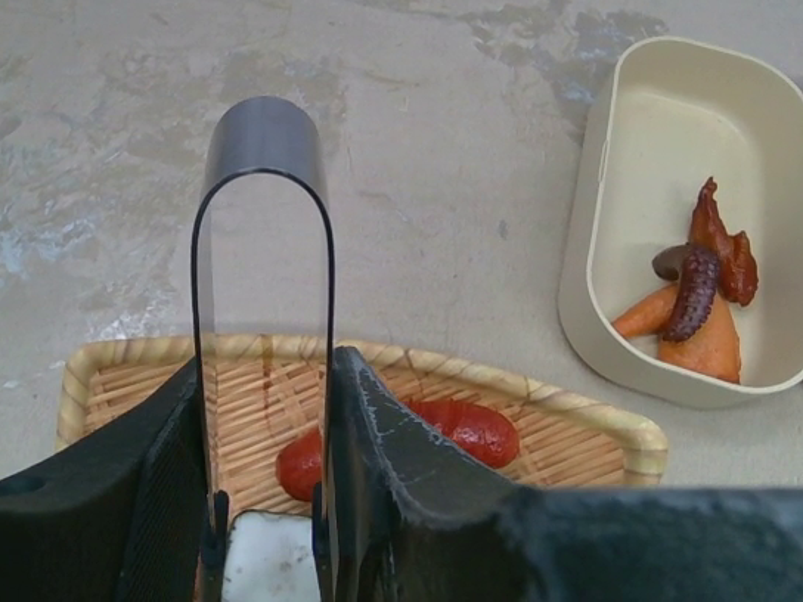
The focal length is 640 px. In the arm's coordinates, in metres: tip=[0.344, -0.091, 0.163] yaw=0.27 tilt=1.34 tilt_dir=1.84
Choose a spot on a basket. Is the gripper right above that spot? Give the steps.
Basket: at (592, 446)
Spot straight below the gripper: (284, 456)
Error right in the image ≈ 0.115 m
Error up in the image ≈ -0.001 m
Image right, in the arm's axes = (cos(yaw), sin(yaw)) = (cos(0.27), sin(0.27)) = (0.964, 0.267)
Image up, in the arm's axes = (-sin(yaw), cos(yaw)) = (-0.267, 0.964)
Move = error right × image right + error up × image up = 0.115 × (0.964, 0.267) + (-0.001) × (-0.267, 0.964) = (0.111, 0.030) m
New position = tip + move = (0.344, -0.091) + (0.111, 0.030) = (0.455, -0.061) m
Distance to move = √(0.111² + 0.030²) = 0.115 m
Lined up (within 0.02 m)? 0.115 ≥ 0.02, so no
